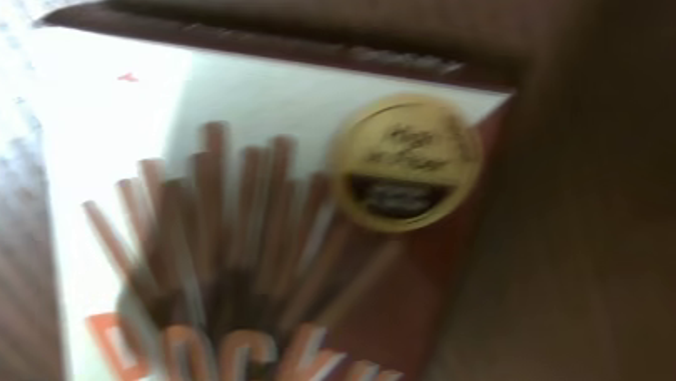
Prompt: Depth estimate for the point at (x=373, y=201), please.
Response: 9.6 cm

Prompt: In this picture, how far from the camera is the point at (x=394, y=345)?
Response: 11.1 cm

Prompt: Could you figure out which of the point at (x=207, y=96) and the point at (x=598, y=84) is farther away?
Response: the point at (x=598, y=84)

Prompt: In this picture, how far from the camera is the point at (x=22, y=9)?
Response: 10.2 cm

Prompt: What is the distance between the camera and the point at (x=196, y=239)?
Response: 9.8 cm

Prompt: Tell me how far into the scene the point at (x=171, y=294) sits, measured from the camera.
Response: 10.3 cm

